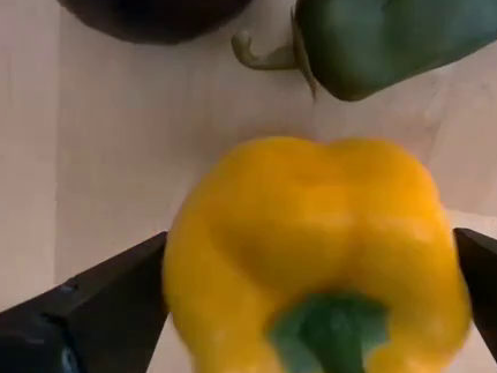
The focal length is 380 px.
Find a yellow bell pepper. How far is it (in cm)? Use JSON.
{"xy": [316, 251], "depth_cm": 7.6}
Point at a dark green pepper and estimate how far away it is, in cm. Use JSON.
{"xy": [436, 25], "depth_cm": 9.7}
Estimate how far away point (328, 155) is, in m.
0.091
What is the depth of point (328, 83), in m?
0.109
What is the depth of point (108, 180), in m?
0.148
